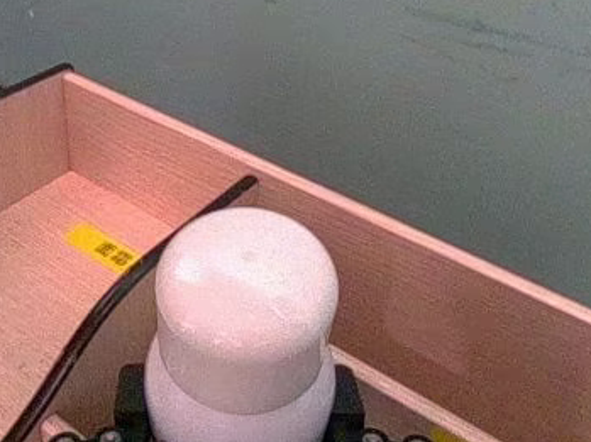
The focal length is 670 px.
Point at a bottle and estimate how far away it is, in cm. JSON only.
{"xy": [237, 363], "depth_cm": 11.9}
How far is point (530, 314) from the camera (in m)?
0.20
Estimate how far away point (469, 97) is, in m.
0.32
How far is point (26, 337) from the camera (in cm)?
24.8
